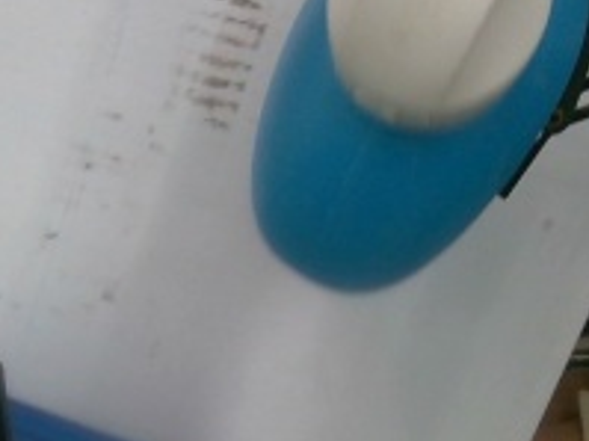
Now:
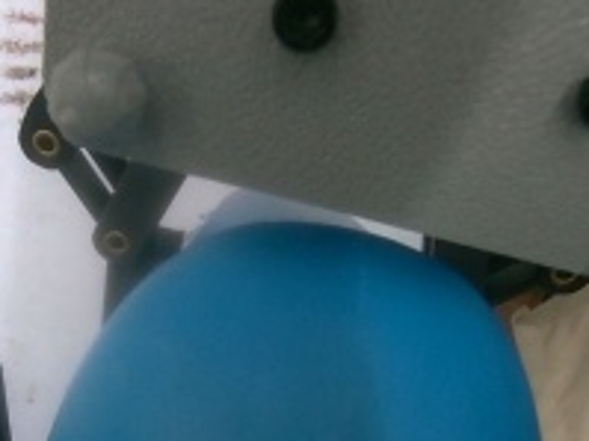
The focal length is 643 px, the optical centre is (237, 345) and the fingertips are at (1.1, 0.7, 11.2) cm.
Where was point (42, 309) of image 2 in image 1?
[183, 278]
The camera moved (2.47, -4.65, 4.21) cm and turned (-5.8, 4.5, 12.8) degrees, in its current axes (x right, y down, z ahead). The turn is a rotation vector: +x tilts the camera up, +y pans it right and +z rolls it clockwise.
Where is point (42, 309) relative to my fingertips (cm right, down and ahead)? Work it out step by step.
Same point in image 1: (183, 278)
Lens distortion: small
Without the rotation = (183, 278) rotated by (5.8, -4.5, -12.8) degrees = (110, 231)
Shift in y = 231 - 309 = -78 px
Pixels from centre = 231 - 345 = -114 px
Depth = (focal length * move down - pixels from centre * move ahead) / shift = (643 * (-4.65) - (-114) * 4.21) / (-78) = (-2989.95 - (-479.94)) / (-78) = -2510.01 / (-78) = 32.2 cm
Right of the camera = (x - centre x) * depth / focal length = (42 - 237) * 32.2 / 643 = -9.8 cm
Down from the camera = (y - centre y) * depth / focal length = (309 - 345) * 32.2 / 643 = -1.8 cm
Offset = (right, down, depth) - fingertips = (-9.8, -1.8, 32.2) - (1.1, 0.7, 11.2) = (-10.9, -2.5, 21.0) cm
Would closing now pinch that exact spot? no
